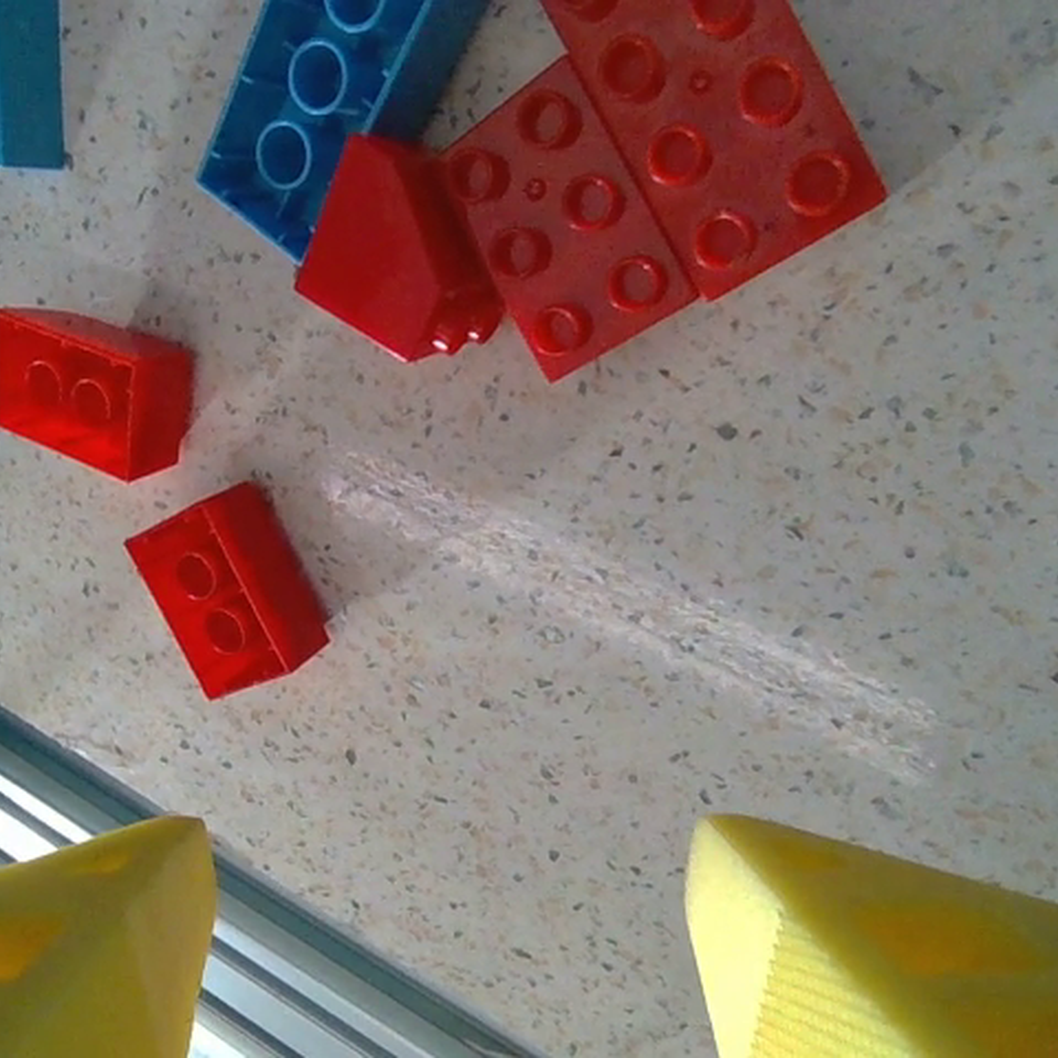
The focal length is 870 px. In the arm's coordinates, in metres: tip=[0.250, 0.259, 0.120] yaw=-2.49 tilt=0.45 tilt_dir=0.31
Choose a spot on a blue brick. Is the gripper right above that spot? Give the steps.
Blue brick: at (331, 67)
Going straight down, the gripper lands at: (654, 552)
Offset right in the picture ≈ -0.064 m
Offset up in the picture ≈ 0.098 m
Picture right, in the arm's axes = (cos(yaw), sin(yaw)) = (cos(-2.49), sin(-2.49)) = (-0.795, -0.606)
Picture up, in the arm's axes = (-sin(yaw), cos(yaw)) = (0.606, -0.795)
Move = offset right × picture right + offset up × picture up = -0.064 × (-0.795, -0.606) + 0.098 × (0.606, -0.795) = (0.110, -0.039) m
Goal = tip + move = (0.250, 0.259) + (0.110, -0.039) = (0.360, 0.220) m
Length of the move = √(0.110² + (-0.039)²) = 0.117 m
Lined up (within 0.02 m)? 0.117 ≥ 0.02, so no
